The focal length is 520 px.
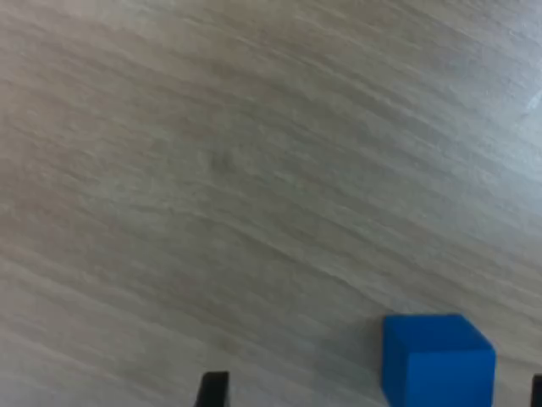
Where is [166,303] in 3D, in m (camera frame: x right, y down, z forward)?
(-0.033, 0.031, 0.163)

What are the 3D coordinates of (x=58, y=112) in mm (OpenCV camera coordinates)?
(-61, -27, 151)

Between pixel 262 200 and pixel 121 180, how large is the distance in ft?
0.140

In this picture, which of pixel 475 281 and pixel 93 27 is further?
pixel 475 281

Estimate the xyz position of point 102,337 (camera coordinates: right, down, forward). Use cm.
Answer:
(-5.3, 4.2, 16.4)

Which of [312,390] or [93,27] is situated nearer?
[93,27]

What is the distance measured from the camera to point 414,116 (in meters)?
0.157

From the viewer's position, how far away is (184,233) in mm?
159

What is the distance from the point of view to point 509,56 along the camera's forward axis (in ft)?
0.508

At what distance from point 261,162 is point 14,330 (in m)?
0.092

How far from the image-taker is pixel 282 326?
167 millimetres

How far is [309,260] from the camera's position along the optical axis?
0.535ft

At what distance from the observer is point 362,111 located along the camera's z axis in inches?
6.12

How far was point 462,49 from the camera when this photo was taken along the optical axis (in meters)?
0.154

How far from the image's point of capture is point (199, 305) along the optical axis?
164 millimetres

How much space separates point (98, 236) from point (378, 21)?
0.105m

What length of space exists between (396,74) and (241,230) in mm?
66

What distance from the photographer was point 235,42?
0.150 m

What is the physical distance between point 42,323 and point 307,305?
3.26 inches

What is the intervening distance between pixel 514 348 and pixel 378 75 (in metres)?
0.100
